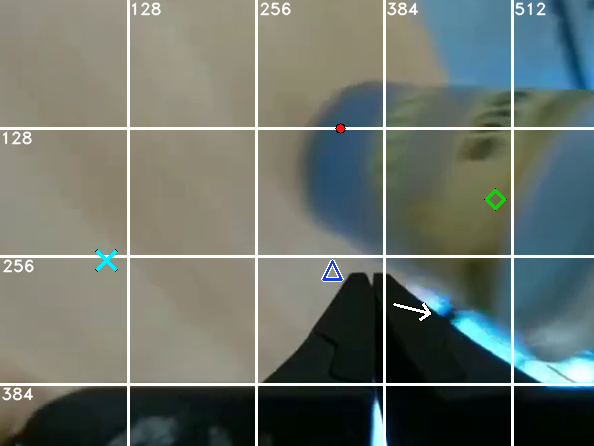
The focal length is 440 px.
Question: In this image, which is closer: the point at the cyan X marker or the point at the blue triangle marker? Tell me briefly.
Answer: Closer: the point at the cyan X marker

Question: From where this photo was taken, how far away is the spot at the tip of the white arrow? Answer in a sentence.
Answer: It's roughly 81 mm from the lens.

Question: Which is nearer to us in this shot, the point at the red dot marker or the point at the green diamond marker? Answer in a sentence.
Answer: The point at the green diamond marker is closest.

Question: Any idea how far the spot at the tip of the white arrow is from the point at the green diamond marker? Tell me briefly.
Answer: Looks like 37 mm.

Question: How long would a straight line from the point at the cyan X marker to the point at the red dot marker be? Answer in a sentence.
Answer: It's about 92 mm.

